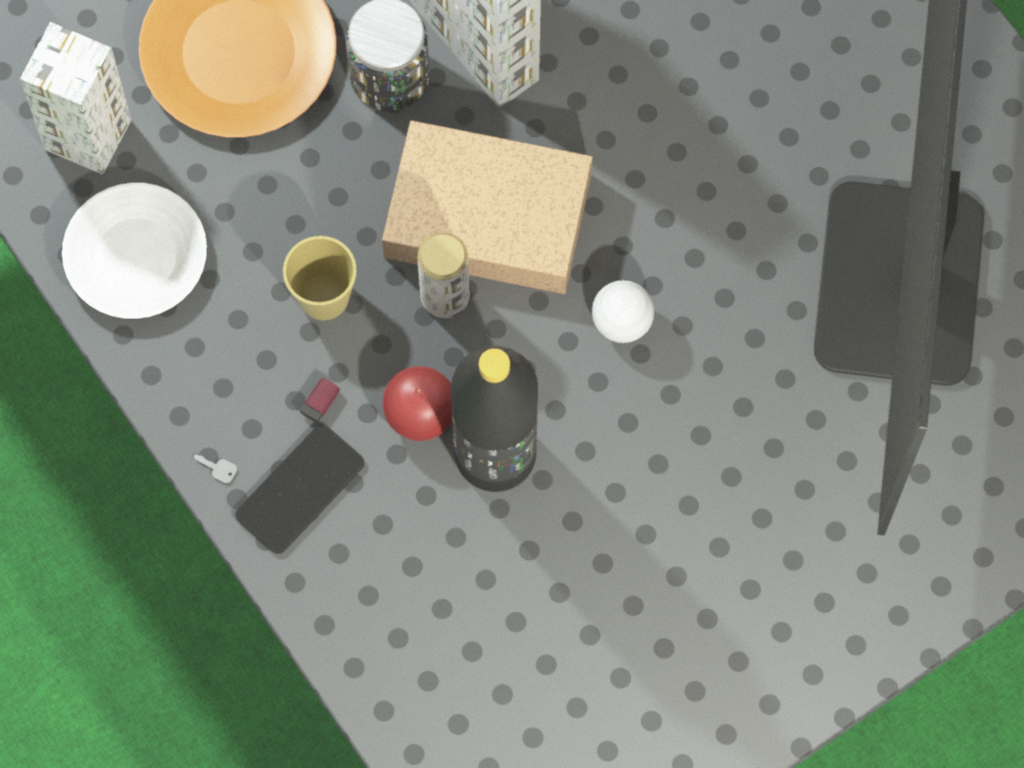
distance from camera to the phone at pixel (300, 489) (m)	3.7
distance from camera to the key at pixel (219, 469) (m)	3.7
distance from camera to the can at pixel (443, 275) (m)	3.6
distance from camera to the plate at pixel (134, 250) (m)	3.8
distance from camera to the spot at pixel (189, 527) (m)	4.3
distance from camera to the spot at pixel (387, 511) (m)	3.7
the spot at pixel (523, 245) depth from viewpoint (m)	3.7
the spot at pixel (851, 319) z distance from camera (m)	3.7
